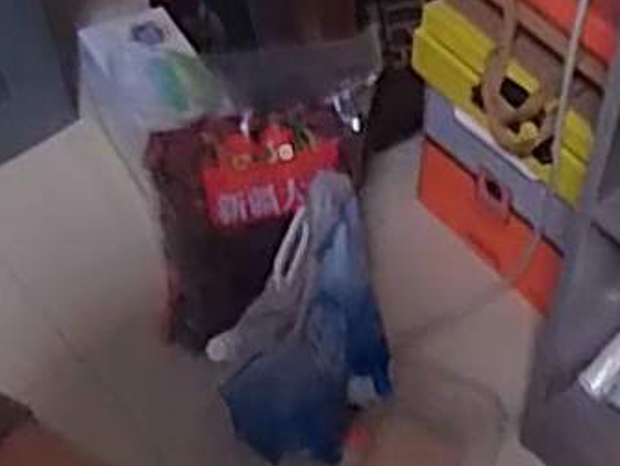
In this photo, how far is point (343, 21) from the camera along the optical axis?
1453 millimetres

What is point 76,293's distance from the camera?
1642 millimetres

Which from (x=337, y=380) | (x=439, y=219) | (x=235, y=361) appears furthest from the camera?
(x=439, y=219)

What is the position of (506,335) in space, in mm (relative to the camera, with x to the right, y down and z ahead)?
(256, 134, 1409)

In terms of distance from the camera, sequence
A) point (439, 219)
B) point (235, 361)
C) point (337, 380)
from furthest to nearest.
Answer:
point (439, 219)
point (337, 380)
point (235, 361)

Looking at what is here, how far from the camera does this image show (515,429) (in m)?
1.244

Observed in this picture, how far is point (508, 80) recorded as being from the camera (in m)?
1.204

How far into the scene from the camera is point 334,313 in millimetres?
1226

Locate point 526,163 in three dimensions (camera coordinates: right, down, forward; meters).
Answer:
(0.253, -0.081, 1.271)

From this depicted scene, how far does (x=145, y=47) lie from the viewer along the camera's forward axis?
1493mm

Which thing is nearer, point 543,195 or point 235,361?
point 235,361

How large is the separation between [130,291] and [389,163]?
0.424 m

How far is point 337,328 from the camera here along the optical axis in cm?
123.5

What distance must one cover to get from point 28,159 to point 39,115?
6.8cm

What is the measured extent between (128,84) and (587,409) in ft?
2.382

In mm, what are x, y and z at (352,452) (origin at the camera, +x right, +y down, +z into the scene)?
(48, 249, 1225)

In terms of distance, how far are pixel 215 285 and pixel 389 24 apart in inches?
16.44

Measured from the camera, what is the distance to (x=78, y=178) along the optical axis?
159.0 centimetres

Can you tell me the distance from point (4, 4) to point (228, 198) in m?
0.436

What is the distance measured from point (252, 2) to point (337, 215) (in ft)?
1.455

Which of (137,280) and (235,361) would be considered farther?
(137,280)

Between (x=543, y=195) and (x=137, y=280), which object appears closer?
(x=543, y=195)

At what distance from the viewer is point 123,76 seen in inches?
58.70
